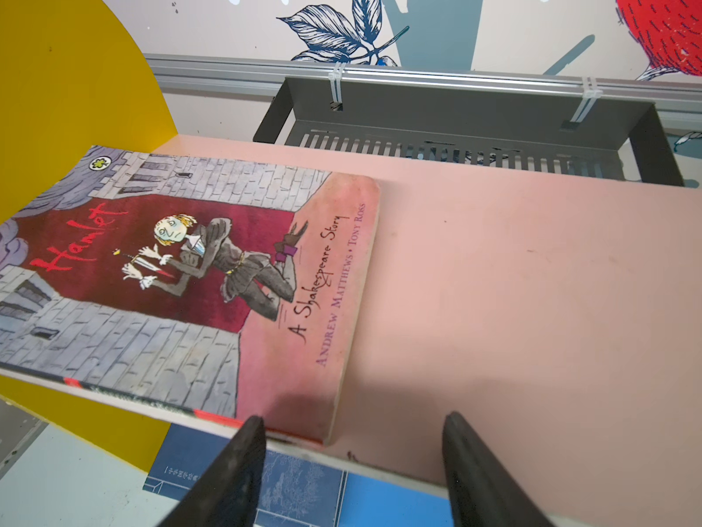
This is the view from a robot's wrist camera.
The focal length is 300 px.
[request] Measure the straight-line distance from the dark blue book at <299, 483> to the Hamlet book at <163, 282>.
[reply] 23.5 cm
[request] Less than 31 cm from the camera: is that where the pink top board at <573, 297> is?
[reply] Yep
[request] Guess how far the dark blue book at <299, 483> is from the lens.
[reply] 27.9 cm
[request] checking depth order, the Hamlet book at <163, 282> or point <607, 439> nearer the camera?
[reply] Point <607, 439>
[request] Which of these is closer to the viewer: point <445, 351> or point <72, 58>?
[reply] Point <445, 351>
[request] Estimate the distance between the camera and point <125, 297>.
[reply] 13.3 cm
[request] How far does point <268, 307> lie from the point of view of this shot?
[reply] 12.8 cm
[request] What's the depth to point <284, 253>?
[reply] 14.5 cm
